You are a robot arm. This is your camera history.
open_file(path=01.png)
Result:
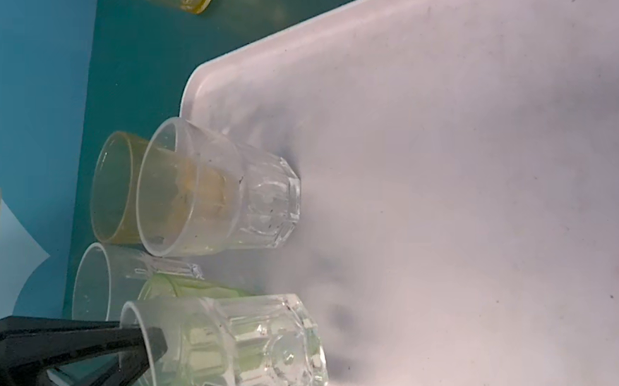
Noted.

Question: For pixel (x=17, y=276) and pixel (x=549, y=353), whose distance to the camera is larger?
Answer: Pixel (x=17, y=276)

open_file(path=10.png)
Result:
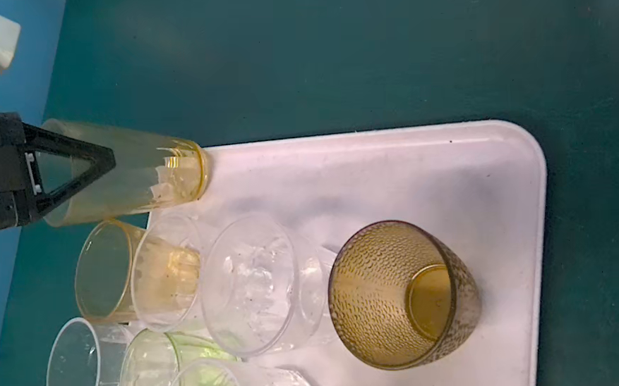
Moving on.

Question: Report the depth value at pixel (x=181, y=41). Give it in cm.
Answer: Roughly 57.6 cm

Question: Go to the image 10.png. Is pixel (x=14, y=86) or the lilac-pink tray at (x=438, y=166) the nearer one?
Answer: The lilac-pink tray at (x=438, y=166)

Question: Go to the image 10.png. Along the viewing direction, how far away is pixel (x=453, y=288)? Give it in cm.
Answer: Roughly 23.8 cm

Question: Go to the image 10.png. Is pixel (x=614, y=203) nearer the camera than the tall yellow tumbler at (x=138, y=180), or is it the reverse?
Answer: Pixel (x=614, y=203)

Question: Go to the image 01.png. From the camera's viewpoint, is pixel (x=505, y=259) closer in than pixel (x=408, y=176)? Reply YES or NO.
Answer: YES

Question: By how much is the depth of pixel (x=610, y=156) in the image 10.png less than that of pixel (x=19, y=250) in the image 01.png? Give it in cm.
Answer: 40.7 cm

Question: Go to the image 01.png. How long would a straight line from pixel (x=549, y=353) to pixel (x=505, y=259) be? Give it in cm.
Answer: Roughly 4.2 cm

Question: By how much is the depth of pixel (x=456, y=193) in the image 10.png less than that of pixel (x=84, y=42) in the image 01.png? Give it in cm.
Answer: 43.4 cm

